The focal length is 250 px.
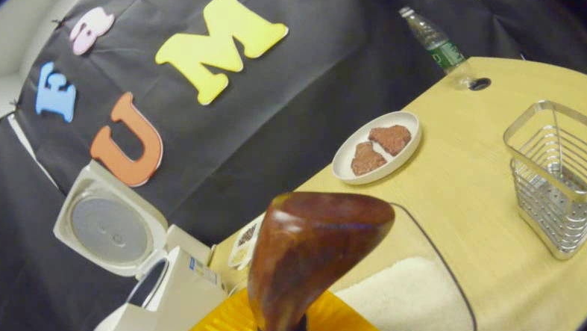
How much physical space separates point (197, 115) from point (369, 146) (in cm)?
48.9

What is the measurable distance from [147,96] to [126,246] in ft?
1.732

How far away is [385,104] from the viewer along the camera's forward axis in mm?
630

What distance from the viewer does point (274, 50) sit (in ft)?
1.939

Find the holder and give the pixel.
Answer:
(561, 176)

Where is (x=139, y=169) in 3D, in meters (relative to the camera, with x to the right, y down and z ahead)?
(-0.516, 0.006, 0.688)

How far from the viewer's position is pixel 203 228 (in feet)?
2.500

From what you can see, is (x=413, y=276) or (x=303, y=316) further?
(x=413, y=276)

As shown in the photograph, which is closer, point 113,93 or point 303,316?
point 303,316

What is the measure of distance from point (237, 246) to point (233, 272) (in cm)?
11.7

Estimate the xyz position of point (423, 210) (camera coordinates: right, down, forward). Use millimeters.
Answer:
(173, 63, 278)

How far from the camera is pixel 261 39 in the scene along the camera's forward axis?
0.580m

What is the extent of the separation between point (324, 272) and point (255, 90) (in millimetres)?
643

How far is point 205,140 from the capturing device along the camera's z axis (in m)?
0.680

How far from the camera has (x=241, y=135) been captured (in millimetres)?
676

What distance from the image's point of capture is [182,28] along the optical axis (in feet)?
1.851

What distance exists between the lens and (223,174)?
27.97 inches

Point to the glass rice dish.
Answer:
(432, 300)

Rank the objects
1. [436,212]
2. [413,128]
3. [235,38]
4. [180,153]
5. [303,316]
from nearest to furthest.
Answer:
[303,316], [436,212], [413,128], [235,38], [180,153]
